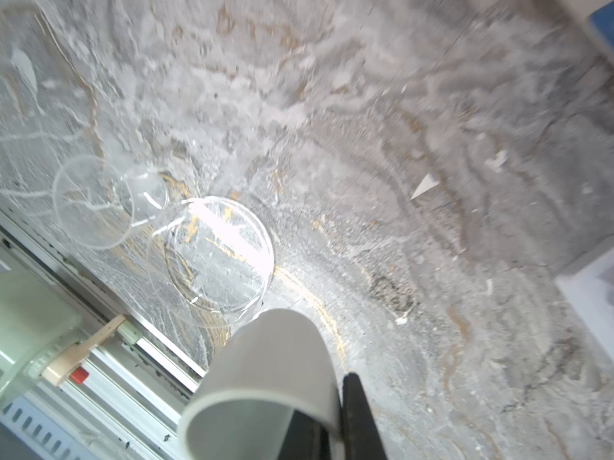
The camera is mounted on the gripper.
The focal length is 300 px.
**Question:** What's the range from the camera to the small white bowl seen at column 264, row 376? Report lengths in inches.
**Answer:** Roughly 2.9 in from the viewpoint.

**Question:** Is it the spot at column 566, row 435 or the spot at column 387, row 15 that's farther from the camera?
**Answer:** the spot at column 566, row 435

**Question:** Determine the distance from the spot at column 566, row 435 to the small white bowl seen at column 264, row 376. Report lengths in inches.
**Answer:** roughly 11.0 in

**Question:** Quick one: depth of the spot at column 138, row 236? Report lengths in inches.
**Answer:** The spot at column 138, row 236 sits about 9.6 in away.

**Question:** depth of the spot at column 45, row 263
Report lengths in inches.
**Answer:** About 11.3 in from the camera.

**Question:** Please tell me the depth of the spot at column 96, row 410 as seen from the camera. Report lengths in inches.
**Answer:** It's 11.3 in away.

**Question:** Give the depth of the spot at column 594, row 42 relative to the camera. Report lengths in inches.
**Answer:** About 6.5 in.

